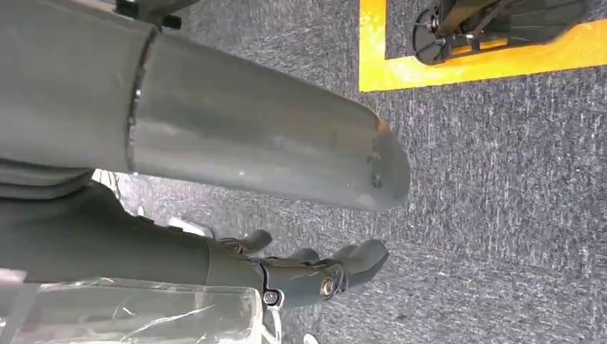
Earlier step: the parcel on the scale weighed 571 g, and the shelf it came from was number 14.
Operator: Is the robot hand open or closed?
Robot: Open, fingers extended
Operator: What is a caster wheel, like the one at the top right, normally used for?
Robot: It lets the thing it is attached to roll across the floor.
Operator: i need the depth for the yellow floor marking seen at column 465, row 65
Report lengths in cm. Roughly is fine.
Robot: 56 cm
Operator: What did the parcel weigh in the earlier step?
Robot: The parcel weighed 571 g.
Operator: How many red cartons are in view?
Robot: There are no red cartons in view.
